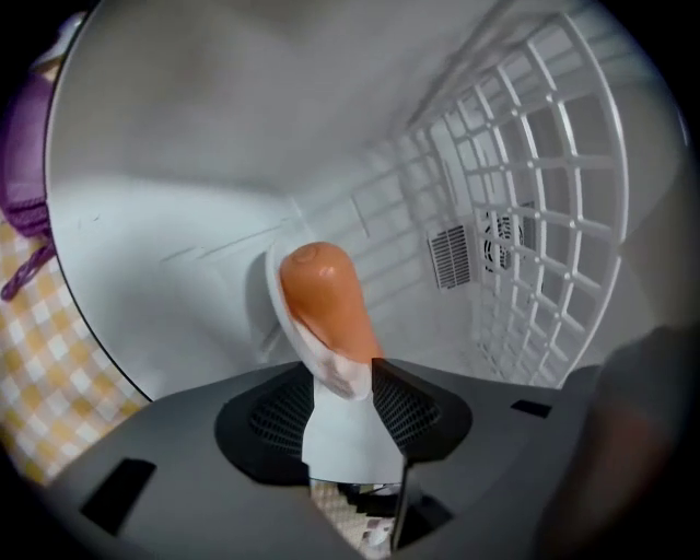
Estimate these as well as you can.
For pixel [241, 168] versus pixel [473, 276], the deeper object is pixel [473, 276].
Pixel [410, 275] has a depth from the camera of 21.3 cm.
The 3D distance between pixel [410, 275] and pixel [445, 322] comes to 11.3 cm.
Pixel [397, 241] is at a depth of 19.3 cm.
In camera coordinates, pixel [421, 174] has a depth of 15.6 cm.
